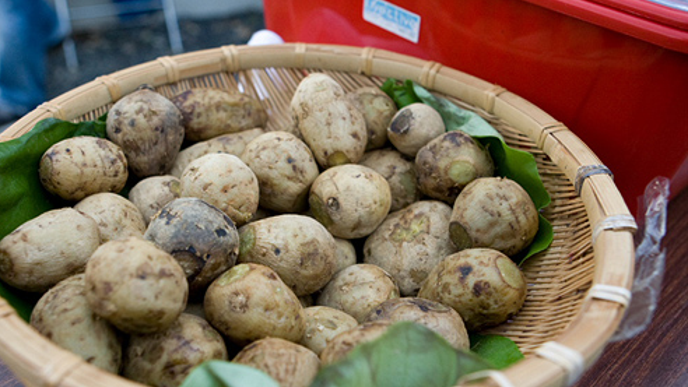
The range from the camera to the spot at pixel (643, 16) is 525 mm.
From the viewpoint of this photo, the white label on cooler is 691 mm away.
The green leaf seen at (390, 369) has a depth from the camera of 423 mm.
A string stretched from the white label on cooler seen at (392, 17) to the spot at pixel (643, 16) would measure 212 mm.
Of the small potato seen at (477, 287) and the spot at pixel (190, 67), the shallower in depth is the small potato seen at (477, 287).
